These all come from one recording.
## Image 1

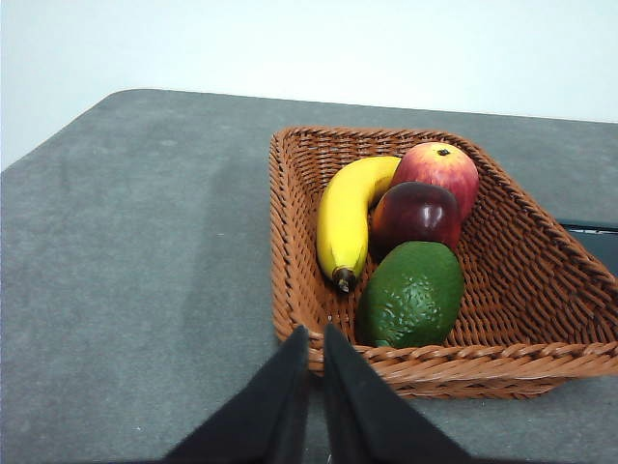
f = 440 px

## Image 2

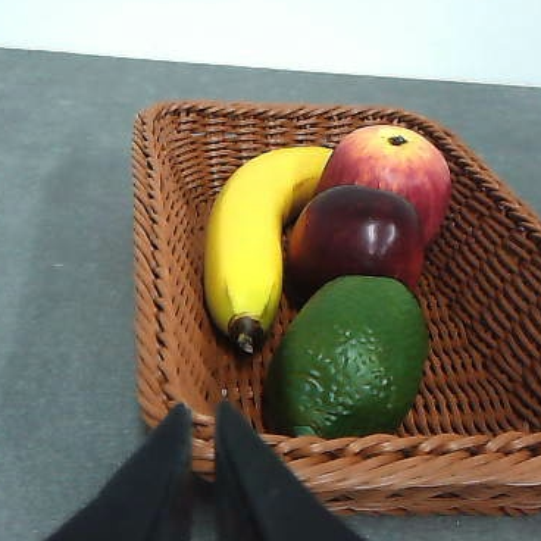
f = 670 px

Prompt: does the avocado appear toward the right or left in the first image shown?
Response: right

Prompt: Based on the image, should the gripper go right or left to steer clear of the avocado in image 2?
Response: left

